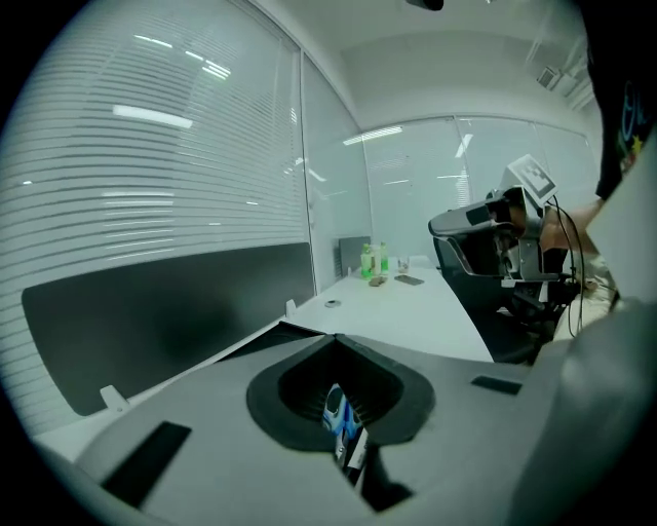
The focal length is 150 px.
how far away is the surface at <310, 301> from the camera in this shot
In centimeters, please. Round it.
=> 64 cm, roughly.
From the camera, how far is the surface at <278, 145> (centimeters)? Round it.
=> Looks like 51 cm.
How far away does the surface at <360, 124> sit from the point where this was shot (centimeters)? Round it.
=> The surface at <360, 124> sits about 154 cm away.
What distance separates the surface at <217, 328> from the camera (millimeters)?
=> About 300 mm.
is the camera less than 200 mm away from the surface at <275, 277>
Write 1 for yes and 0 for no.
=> 0
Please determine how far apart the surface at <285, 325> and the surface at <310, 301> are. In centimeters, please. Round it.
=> Roughly 32 cm.
